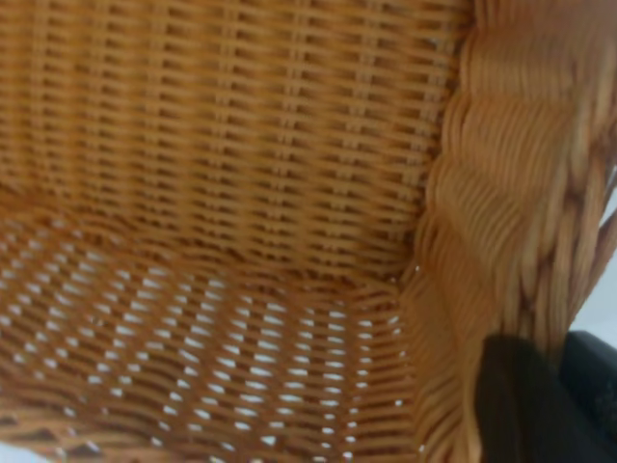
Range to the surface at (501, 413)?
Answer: It's 95 mm away.
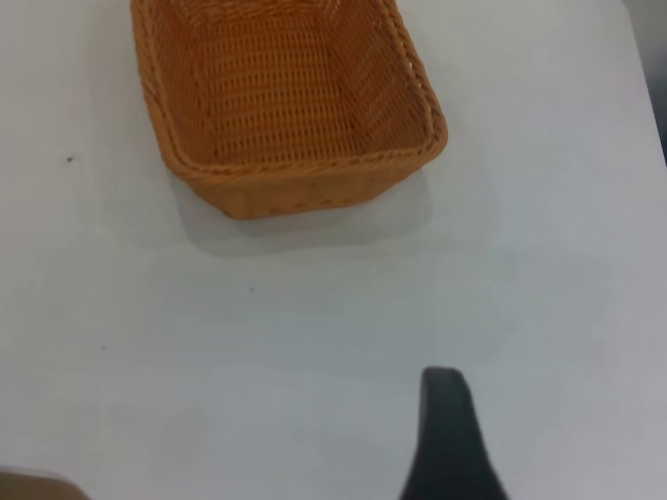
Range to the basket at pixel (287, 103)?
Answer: It's 557 mm away.
